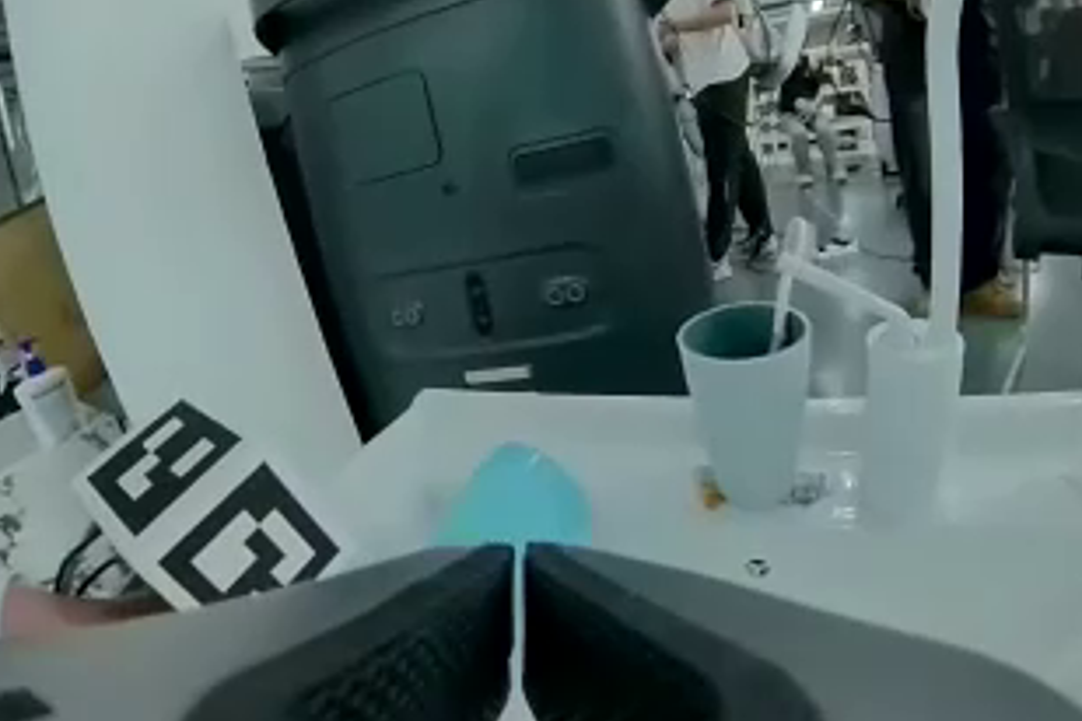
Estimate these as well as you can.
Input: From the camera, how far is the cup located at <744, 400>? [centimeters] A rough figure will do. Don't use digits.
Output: twenty-nine centimetres
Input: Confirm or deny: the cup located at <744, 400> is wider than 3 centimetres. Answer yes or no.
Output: yes
